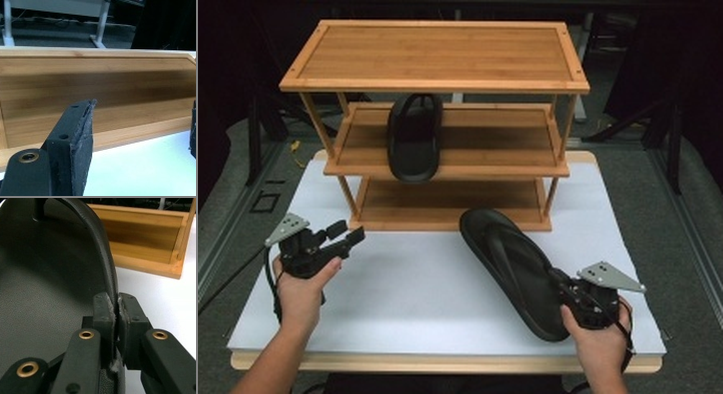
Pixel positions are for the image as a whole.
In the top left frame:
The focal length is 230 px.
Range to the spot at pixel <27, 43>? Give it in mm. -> Maybe 1837 millimeters.
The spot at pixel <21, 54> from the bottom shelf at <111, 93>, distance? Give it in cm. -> 16.0 centimeters or so.
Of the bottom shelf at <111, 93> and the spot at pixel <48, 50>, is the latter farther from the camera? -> yes
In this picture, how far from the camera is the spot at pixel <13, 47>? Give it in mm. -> 406 millimeters from the camera.
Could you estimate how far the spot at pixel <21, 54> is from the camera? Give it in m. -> Looks like 0.386 meters.
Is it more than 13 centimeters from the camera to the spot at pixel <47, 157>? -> no
